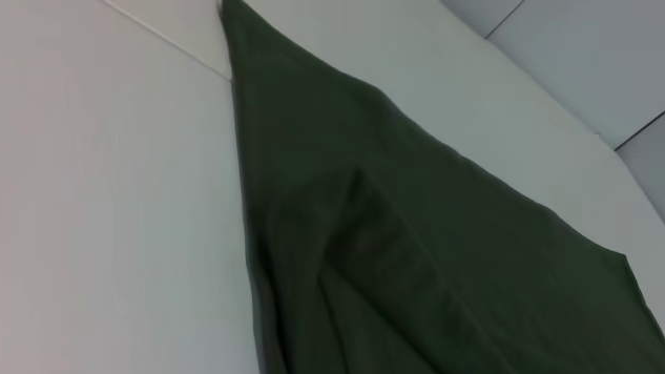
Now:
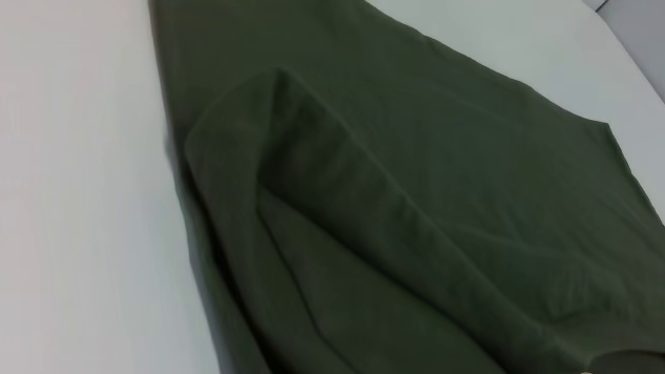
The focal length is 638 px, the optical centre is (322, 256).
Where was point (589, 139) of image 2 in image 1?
[607, 267]
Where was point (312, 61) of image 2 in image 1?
[365, 165]
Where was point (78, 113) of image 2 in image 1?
[173, 184]
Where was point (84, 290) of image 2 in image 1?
[169, 334]
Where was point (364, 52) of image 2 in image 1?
[409, 162]
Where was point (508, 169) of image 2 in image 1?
[534, 283]
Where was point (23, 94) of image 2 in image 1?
[132, 162]
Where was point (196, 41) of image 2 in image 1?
[272, 136]
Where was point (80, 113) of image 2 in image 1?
[175, 184]
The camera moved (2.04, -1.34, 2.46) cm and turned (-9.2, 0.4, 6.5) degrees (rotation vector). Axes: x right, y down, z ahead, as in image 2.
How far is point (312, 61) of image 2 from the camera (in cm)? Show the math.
Match in image 1: (365, 165)
Lens distortion: small
With the camera's turn undone = (365, 165) rotated by (9.2, -0.4, -6.5) degrees = (345, 53)
Shift in x = 345 - 312 = 33 px
Pixels from centre = 345 - 322 = 23 px
Depth = (focal length · move right - pixels from centre · move ahead) / shift = (638 · 2.04 - 23 · 2.46) / 33 = (1301.52 - 56.58) / 33 = 1244.94 / 33 = 37.7 cm
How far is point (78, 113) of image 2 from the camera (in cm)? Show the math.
Match in image 1: (173, 184)
Lens distortion: small
With the camera's turn undone = (173, 184) rotated by (9.2, -0.4, -6.5) degrees = (150, 96)
Shift in x = 150 - 78 = 72 px
Pixels from centre = 150 - 322 = -172 px
Depth = (focal length · move right - pixels from centre · move ahead) / shift = (638 · 2.04 - (-172) · 2.46) / 72 = (1301.52 - (-423.12)) / 72 = 1724.64 / 72 = 24.0 cm
